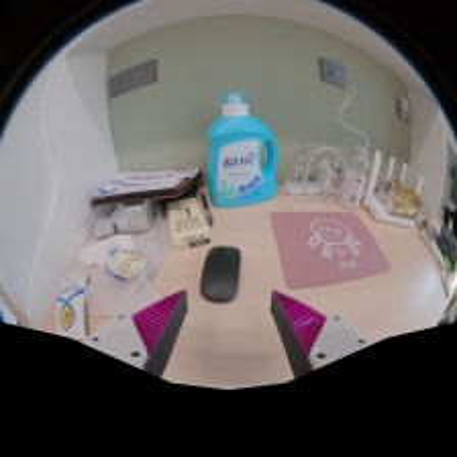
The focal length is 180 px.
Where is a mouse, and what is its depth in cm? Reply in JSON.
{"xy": [221, 270], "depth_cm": 26.6}
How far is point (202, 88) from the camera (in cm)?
36.7
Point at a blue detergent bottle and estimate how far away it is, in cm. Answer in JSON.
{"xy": [237, 176], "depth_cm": 39.4}
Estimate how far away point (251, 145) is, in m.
0.36
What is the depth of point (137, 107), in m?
0.39
